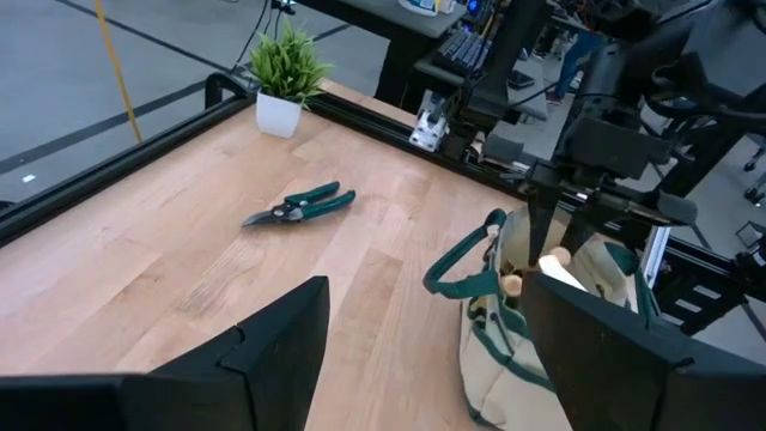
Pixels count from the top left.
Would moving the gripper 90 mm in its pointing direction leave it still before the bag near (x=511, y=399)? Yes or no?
yes

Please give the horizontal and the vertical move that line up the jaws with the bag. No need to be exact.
It needs 95 mm right and 197 mm down.

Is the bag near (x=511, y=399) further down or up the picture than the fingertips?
The bag near (x=511, y=399) is further down in the picture.

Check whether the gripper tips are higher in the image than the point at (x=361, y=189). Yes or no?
No.

